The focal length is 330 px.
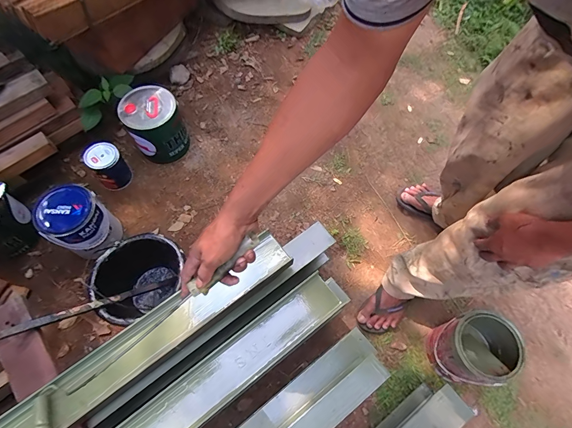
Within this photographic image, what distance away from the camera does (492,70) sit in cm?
58.7

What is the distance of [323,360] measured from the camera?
743mm

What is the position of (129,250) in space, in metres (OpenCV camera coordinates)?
(-0.455, 0.108, 0.950)

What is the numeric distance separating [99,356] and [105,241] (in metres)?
0.429

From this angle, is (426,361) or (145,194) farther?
(145,194)

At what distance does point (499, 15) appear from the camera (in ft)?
5.219

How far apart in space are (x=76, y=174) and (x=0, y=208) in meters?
0.307

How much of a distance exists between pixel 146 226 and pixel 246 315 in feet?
1.767

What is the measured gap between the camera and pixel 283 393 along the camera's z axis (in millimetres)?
709

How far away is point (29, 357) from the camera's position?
2.322ft

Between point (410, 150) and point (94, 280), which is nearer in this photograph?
point (94, 280)

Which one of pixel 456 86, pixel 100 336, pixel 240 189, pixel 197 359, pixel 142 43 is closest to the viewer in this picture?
pixel 240 189

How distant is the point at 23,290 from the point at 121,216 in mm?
358

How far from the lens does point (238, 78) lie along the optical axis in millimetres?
1447

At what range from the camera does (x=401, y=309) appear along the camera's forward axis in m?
0.968

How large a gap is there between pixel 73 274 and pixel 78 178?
0.362 meters

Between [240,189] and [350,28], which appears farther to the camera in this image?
[240,189]

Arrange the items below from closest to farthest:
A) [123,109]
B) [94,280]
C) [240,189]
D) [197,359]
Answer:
[240,189] < [197,359] < [94,280] < [123,109]

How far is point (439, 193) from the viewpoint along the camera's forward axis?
1.133m

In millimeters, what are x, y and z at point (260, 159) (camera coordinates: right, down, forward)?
(-33, -70, 431)

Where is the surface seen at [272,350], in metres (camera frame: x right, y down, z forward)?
(-0.029, 0.296, 0.697)

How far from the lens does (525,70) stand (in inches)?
20.01

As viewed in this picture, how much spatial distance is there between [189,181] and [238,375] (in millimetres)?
741
